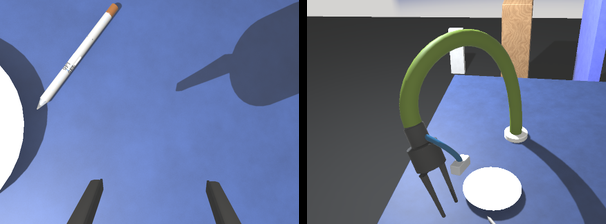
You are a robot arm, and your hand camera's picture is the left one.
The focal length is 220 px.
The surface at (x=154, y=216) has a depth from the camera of 233mm.
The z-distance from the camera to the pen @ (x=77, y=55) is 233mm.
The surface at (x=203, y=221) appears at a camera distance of 241mm.
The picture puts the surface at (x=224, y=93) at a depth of 264mm.
